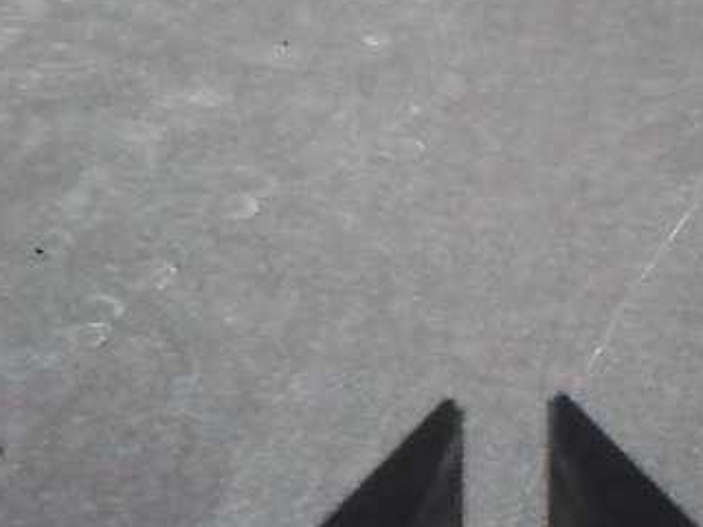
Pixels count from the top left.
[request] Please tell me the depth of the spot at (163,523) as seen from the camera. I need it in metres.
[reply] 0.25 m.
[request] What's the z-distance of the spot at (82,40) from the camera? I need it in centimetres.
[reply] 45 cm.
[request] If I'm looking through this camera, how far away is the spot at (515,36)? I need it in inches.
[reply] 18 in.
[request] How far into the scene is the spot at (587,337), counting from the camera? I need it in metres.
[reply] 0.30 m.
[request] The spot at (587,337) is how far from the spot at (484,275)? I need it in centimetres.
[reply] 4 cm.
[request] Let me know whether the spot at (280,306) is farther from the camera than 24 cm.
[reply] Yep.
